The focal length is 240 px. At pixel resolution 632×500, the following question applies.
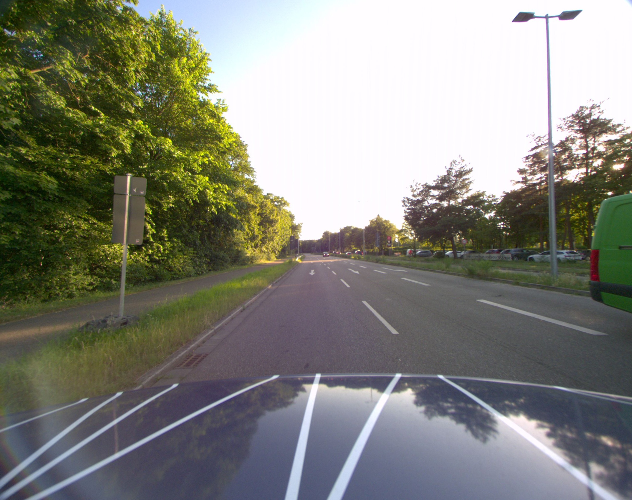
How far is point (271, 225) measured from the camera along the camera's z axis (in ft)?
115

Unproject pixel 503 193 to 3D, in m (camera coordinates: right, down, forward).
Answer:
(34.04, -10.25, 42.92)

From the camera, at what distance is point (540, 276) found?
29.1ft

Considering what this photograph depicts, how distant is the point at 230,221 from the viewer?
16161 millimetres

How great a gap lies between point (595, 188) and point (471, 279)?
35908 millimetres

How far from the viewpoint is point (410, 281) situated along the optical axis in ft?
40.1

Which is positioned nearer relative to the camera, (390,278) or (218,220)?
(390,278)

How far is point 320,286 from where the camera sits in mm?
11273

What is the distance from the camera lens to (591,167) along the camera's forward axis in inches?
1143

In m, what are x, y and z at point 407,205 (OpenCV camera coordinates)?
(14.12, -6.83, 36.44)

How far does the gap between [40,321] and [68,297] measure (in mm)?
2440

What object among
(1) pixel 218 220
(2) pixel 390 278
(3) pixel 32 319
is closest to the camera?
(3) pixel 32 319

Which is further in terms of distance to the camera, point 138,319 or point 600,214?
point 138,319

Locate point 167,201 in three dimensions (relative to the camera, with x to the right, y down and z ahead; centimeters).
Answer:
(-642, -208, 1041)

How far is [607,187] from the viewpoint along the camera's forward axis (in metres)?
27.6

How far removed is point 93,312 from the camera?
6.49 m

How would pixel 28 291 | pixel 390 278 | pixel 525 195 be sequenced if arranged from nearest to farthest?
1. pixel 28 291
2. pixel 390 278
3. pixel 525 195

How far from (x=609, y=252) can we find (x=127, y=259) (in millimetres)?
13856

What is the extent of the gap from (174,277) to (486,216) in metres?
63.8

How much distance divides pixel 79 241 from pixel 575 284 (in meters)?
14.2

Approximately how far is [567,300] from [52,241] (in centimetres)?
1329

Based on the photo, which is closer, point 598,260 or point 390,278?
point 598,260

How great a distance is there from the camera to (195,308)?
6.23 m
